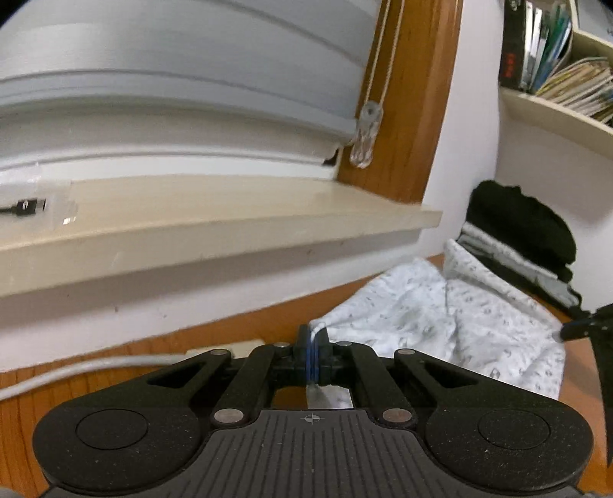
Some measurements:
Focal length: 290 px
> In three-dimensional space, how far apart are the spot at (313, 148) and the spot at (334, 227)?
~16.8cm
> In three-dimensional space, how far apart are the spot at (312, 214) and the spot at (225, 261)?
~8.2cm
> In three-dimensional space, how far apart are the spot at (225, 318) and the spot at (417, 379)?
~21.1cm
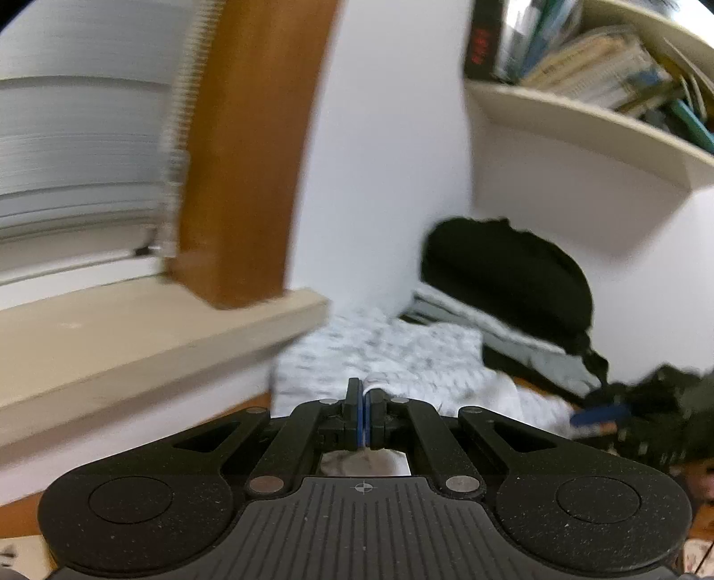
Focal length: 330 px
> In three-dimensional space, how far apart are the spot at (262, 475) and the spot at (580, 122)?
~67.2cm
> In three-dimensional space, how far apart are the spot at (647, 247) and the spot at (210, 244)?
~80.2cm
> In three-dimensional space, how far apart are the spot at (157, 298) and the spot at (461, 58)?
~58.2cm
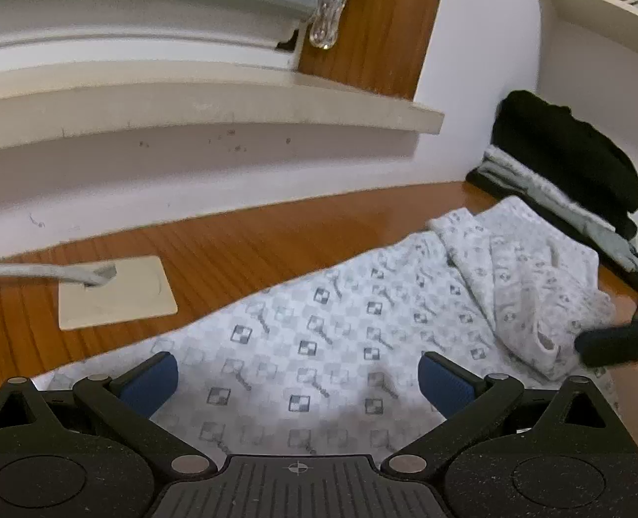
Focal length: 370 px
> In three-dimensional space, how far apart are the wooden table @ (241, 249) and the spot at (115, 222)?
~9.2cm
> In three-dimensional space, how far apart are the spot at (195, 375) and the spot at (417, 429)?
~10.3cm
> In three-dimensional space, how far apart are the spot at (221, 347) and the spot at (408, 306)?
~12.1cm
